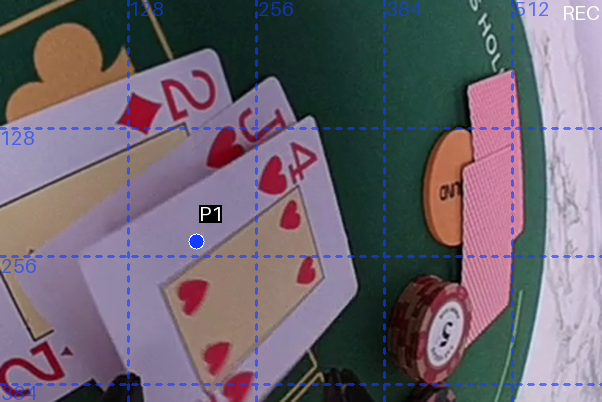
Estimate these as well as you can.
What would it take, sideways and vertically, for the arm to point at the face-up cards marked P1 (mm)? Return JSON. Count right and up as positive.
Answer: {"right_mm": -9, "up_mm": 7}
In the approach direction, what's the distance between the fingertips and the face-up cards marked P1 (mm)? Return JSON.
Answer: {"estimate_mm": 42}
